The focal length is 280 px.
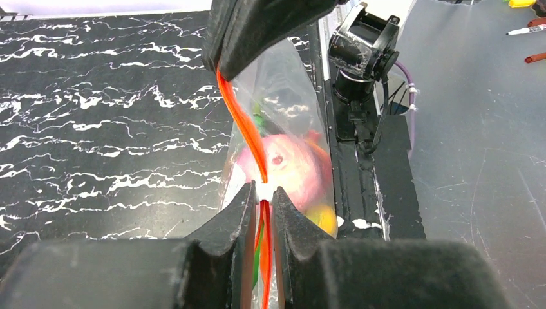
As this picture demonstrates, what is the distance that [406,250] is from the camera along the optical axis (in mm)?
33

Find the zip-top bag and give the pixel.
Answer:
(290, 84)

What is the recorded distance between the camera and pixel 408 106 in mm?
462

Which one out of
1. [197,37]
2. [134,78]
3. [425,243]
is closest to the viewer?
[425,243]

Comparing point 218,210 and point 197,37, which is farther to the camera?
point 197,37

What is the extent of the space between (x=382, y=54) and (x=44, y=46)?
66.4 cm

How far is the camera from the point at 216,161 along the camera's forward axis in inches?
17.31

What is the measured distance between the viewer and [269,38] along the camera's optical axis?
0.438 ft

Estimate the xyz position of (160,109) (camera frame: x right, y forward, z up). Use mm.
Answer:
(-190, 490, 84)

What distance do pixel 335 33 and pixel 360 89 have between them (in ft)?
0.336

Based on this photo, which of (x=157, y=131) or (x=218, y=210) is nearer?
(x=218, y=210)

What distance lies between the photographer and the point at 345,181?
1.363 feet

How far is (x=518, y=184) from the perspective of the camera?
0.400m

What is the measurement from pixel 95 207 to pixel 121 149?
0.101 m

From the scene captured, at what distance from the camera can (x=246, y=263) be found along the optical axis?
8.5 centimetres

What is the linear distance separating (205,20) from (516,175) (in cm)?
61.7

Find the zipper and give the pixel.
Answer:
[243,122]

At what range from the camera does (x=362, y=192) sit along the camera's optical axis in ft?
1.342

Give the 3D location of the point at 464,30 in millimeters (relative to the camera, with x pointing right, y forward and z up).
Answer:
(382, 534, 246)
